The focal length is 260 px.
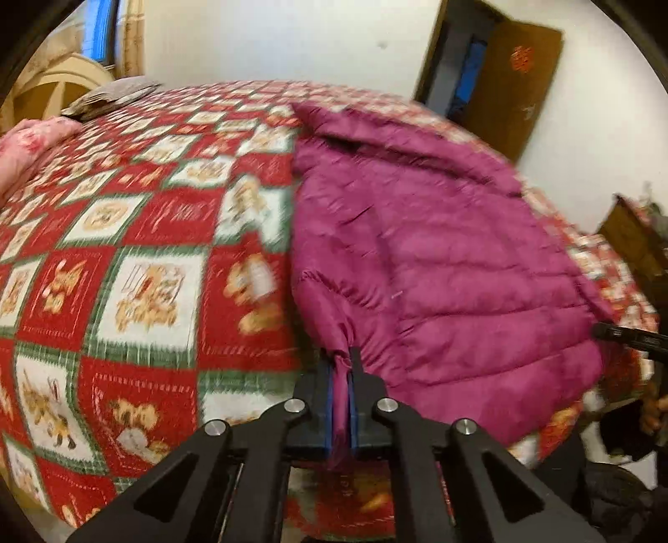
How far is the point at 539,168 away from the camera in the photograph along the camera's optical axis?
1.56m

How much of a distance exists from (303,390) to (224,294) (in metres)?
0.10

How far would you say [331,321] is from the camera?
0.12 metres

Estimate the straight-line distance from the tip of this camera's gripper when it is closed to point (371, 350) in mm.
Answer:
24

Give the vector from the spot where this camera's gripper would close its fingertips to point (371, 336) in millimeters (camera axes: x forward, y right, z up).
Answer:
(18, 21, 6)

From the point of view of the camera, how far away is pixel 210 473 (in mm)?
46

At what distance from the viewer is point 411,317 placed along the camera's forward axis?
16.3 centimetres

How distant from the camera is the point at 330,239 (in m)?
0.18

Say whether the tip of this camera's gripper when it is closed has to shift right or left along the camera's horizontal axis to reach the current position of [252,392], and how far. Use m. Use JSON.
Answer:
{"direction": "left", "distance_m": 0.045}

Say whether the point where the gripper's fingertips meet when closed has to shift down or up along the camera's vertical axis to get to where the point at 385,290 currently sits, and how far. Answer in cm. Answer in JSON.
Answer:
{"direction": "up", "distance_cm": 3.3}

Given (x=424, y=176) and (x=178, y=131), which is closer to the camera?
(x=424, y=176)

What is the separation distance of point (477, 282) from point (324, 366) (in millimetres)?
157

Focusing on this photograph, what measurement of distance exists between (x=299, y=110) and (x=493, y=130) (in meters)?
2.63

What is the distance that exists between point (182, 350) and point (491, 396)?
0.19 meters

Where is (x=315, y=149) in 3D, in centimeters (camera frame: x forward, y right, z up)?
(28.2, -2.6, 16.8)

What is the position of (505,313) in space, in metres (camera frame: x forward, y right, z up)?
(0.183, 0.143, -0.022)

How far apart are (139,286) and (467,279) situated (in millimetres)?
255

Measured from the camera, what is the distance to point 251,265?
170 millimetres

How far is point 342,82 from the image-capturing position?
1755 millimetres

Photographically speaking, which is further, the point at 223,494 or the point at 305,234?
the point at 305,234

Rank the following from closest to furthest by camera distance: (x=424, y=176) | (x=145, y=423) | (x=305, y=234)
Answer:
(x=145, y=423)
(x=305, y=234)
(x=424, y=176)

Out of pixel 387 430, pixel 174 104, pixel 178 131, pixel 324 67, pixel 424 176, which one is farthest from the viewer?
pixel 324 67

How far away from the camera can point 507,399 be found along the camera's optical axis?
0.13m

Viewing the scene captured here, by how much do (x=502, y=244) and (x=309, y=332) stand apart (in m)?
0.25

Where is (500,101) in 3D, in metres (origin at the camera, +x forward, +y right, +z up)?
(1.657, 1.640, 1.858)

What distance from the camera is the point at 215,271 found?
0.560 feet

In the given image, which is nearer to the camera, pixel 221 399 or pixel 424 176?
pixel 221 399
